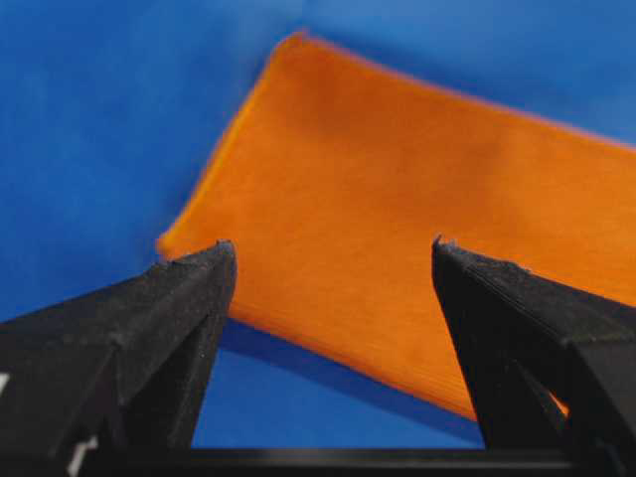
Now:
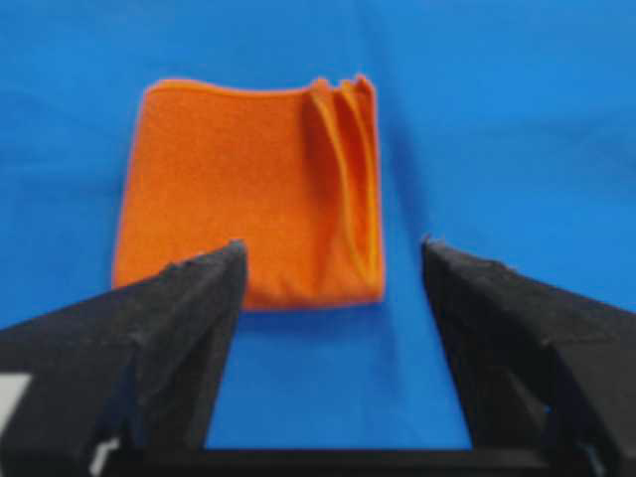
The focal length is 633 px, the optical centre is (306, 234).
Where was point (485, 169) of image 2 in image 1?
out of view
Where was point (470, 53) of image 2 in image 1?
out of view
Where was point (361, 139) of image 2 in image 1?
out of view
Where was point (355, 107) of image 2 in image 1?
out of view
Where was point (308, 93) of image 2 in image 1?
out of view
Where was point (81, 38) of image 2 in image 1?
[455, 31]
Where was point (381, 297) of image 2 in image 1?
out of view
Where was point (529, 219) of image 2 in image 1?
out of view
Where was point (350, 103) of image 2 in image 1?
out of view
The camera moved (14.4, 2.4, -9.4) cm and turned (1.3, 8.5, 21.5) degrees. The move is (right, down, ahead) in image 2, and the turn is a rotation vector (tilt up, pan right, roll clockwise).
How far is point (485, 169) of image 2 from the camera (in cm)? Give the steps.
Same point in image 1: out of view, so can't triangulate
Estimated depth ≈ 38.4 cm
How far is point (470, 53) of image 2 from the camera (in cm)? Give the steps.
Same point in image 1: out of view, so can't triangulate
Estimated depth ≈ 42.8 cm
